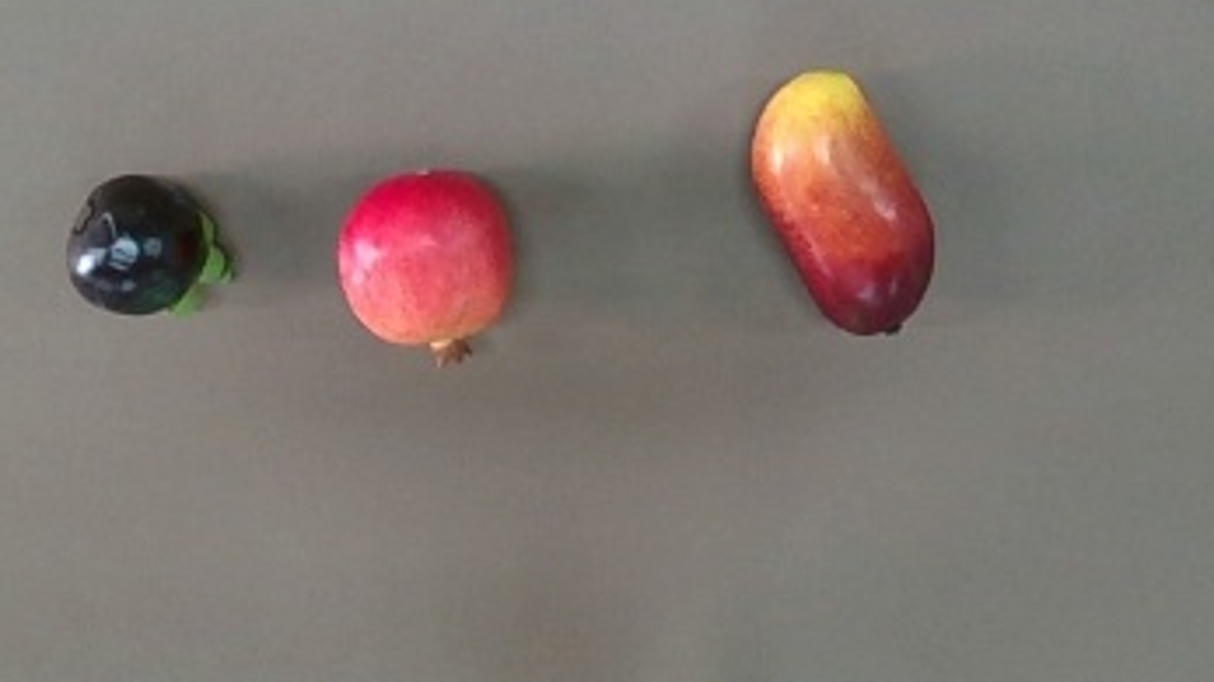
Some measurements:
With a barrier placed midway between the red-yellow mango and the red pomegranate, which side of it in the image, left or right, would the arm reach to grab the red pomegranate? left
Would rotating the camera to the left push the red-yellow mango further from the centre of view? yes
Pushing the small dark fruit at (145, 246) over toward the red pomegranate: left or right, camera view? right
